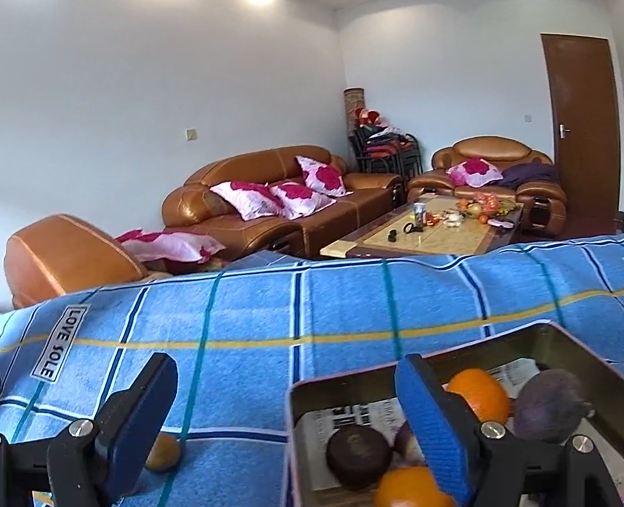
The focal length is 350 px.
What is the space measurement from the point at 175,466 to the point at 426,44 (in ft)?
14.828

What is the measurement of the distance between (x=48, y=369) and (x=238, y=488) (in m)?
0.218

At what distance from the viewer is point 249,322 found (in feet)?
0.915

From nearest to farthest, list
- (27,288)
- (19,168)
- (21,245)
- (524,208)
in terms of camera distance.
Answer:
(21,245)
(27,288)
(19,168)
(524,208)

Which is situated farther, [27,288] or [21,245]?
[27,288]

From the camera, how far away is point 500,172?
2.928 meters

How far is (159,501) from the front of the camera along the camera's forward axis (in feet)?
0.500

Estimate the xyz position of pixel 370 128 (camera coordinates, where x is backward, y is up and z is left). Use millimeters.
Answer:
(-3750, 1430, -688)

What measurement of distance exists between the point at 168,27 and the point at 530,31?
12.317 ft

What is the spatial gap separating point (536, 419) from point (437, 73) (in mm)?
4321

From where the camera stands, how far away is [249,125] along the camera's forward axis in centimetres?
295.7

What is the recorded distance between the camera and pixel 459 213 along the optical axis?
180.9cm

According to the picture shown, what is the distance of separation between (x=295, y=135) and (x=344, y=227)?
1.477m

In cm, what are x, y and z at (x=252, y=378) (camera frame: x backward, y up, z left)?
(-24.5, -9.4, 4.4)

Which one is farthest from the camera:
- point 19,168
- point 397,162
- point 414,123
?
point 414,123

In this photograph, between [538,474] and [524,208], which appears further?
[524,208]

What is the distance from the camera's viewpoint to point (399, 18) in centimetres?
354.0

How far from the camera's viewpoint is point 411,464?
15.4 centimetres

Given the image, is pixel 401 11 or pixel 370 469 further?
pixel 401 11

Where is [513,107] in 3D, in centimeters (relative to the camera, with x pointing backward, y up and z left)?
(-318.9, 166.2, -231.4)

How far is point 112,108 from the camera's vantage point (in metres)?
1.932

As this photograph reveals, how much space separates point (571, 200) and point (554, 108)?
104.8 cm

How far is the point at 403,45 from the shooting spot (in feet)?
11.968
